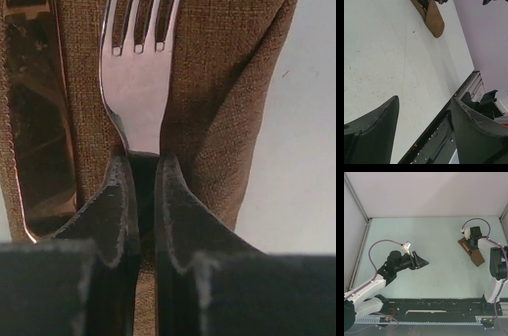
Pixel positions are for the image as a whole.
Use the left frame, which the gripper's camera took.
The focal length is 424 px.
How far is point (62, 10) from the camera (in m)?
0.13
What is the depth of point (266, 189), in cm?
19.6
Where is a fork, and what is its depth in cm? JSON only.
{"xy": [139, 62], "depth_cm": 14.0}
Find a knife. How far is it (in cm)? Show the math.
Location: (35, 102)
Edges: (4, 63), (62, 57)
Size in the image = √((62 − 4)² + (63 − 57)²) = 58 px
Real size ≈ 1.8 cm
Depth = focal length × real size ÷ size in the image = 424 × 1.8 ÷ 58 = 13.2 cm
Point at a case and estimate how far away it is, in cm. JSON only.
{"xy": [232, 43], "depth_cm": 14.4}
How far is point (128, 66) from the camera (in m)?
0.14
